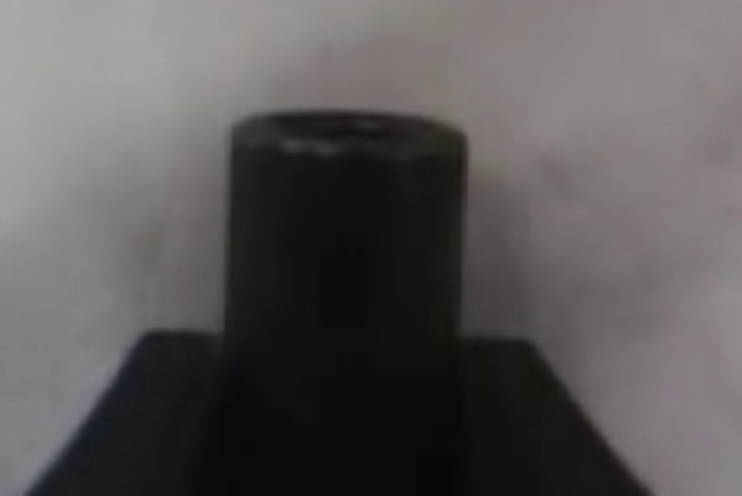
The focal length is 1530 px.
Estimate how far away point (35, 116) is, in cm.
12.5
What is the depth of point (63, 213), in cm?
12.5
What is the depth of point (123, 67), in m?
0.125
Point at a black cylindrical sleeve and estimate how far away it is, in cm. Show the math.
Pixel: (347, 354)
Edge pixels: (221, 359), (455, 364)
Size in pixels = √((455 - 221)² + (364 - 359)²) = 234 px
Real size ≈ 1.7 cm
Distance from the camera = focal length × real size / size in pixels = 1530 × 1.7 / 234 = 11.1 cm
